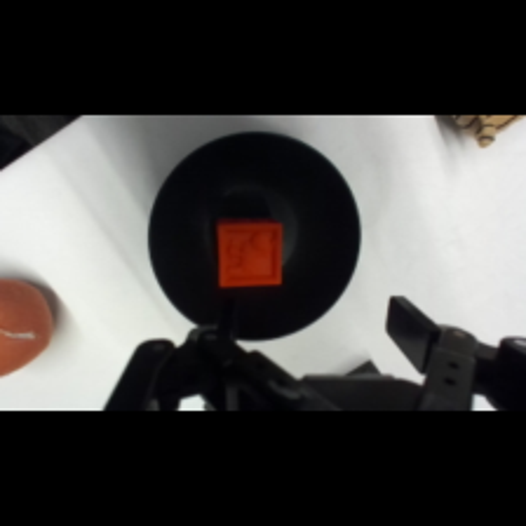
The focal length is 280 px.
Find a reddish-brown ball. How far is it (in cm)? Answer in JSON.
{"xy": [24, 327], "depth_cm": 24.9}
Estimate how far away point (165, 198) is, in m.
0.224
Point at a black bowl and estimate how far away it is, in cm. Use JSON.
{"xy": [189, 200], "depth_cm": 25.8}
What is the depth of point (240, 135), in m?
0.210
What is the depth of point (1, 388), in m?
0.319
